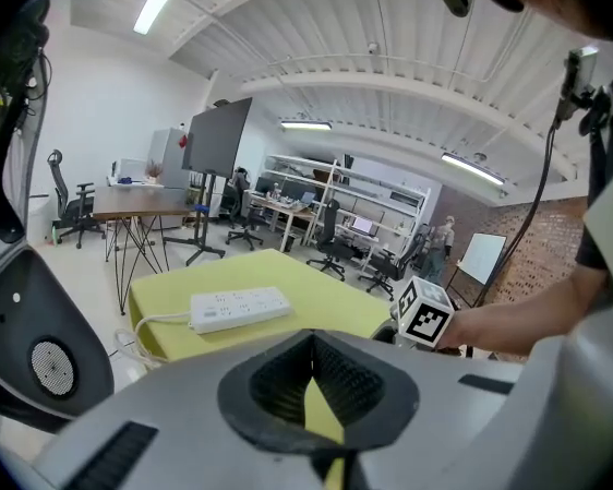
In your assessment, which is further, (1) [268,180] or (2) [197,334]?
(1) [268,180]

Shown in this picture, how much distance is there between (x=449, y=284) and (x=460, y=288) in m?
0.328

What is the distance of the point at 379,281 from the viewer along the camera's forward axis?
2.507 meters

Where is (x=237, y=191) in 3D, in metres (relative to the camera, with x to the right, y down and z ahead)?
(-1.051, -0.819, 2.354)

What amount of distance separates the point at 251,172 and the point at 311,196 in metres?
1.859

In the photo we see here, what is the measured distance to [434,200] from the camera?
5308mm

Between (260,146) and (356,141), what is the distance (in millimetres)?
2303

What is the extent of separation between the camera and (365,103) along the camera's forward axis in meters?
2.199

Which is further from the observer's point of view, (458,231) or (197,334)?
(458,231)

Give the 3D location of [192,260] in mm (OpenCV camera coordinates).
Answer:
(-1257, 159, 1609)

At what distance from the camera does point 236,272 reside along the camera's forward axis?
498mm

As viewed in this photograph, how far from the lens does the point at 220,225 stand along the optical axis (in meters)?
3.241

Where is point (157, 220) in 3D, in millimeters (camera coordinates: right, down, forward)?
(-2281, -390, 2029)

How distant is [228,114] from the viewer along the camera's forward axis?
1212mm

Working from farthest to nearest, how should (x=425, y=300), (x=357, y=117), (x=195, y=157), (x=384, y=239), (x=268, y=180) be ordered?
(x=384, y=239), (x=268, y=180), (x=357, y=117), (x=195, y=157), (x=425, y=300)

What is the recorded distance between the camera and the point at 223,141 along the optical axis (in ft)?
4.176

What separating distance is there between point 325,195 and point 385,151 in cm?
170.5

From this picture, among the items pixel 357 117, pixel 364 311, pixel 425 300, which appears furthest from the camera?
pixel 357 117

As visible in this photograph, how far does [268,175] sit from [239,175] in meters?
2.225

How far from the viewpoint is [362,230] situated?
2.960 metres

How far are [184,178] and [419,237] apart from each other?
146.19 inches

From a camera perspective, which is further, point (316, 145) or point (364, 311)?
point (316, 145)

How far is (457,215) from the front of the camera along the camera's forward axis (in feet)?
13.590
